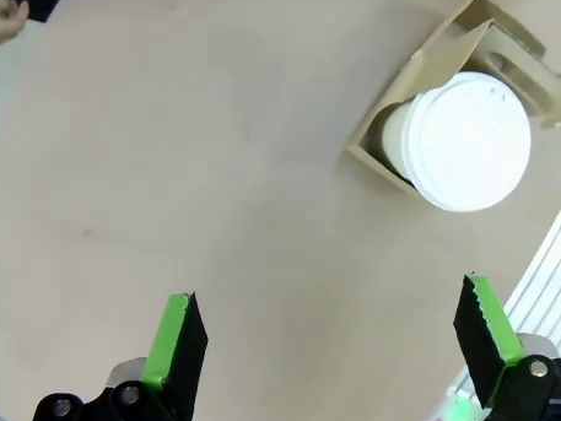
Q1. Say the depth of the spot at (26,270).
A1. The photo places the spot at (26,270) at a depth of 46.8 centimeters.

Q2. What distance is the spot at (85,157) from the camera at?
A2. As far as I can tell, the spot at (85,157) is 45.0 centimeters from the camera.

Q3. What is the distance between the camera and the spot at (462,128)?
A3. From where the picture was taken, the spot at (462,128) is about 25.5 centimeters away.

